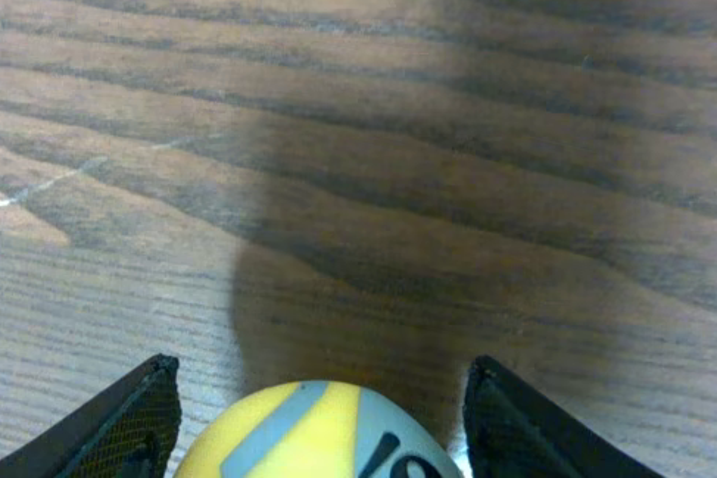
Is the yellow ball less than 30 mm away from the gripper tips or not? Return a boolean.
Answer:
True
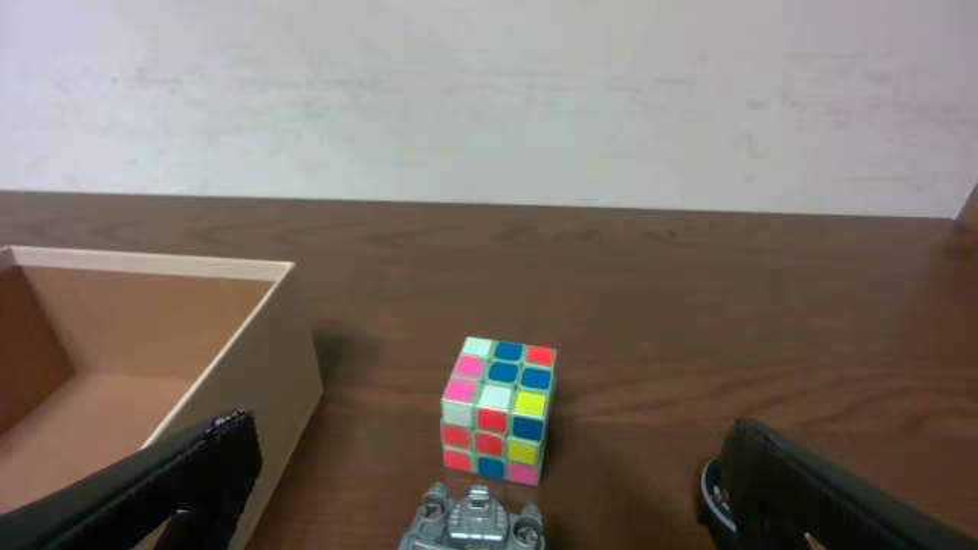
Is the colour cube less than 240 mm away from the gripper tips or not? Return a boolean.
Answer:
True
